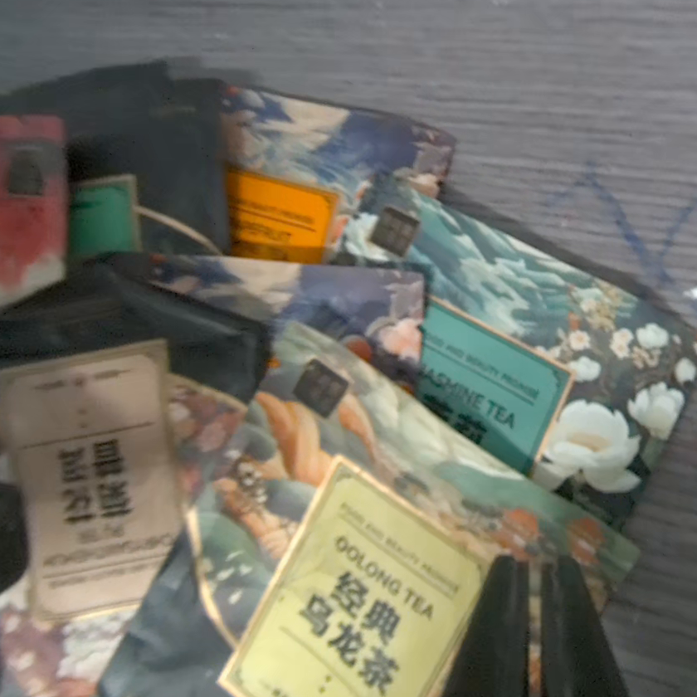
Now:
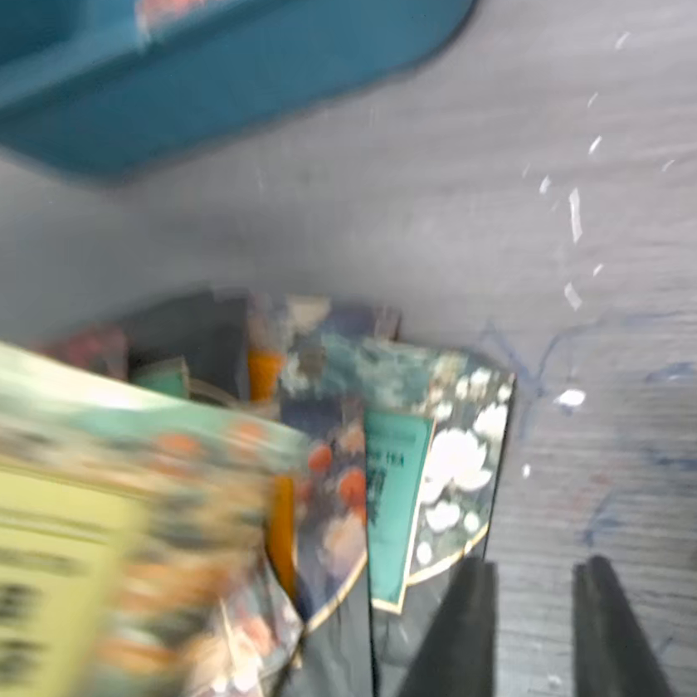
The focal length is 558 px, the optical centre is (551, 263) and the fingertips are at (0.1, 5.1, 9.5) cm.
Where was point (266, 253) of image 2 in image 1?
[247, 16]
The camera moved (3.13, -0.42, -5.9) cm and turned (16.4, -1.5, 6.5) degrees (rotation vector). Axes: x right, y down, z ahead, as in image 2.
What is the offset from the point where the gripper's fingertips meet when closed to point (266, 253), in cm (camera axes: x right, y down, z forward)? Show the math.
In image 1: (247, 16)
Lens distortion: small, but non-square pixels can throw off triangulation
Depth by eye ≈ 21.8 cm
Right of the camera = (x - centre x) * depth / focal length = (266 - 551) * 21.8 / 558 = -11.1 cm
Down from the camera = (y - centre y) * depth / focal length = (253 - 263) * 21.8 / 558 = -0.4 cm
Offset = (right, down, depth) - fingertips = (-11.1, -0.4, 21.8) - (0.1, 5.1, 9.5) = (-11.2, -5.5, 12.3) cm
Between the fingers? no
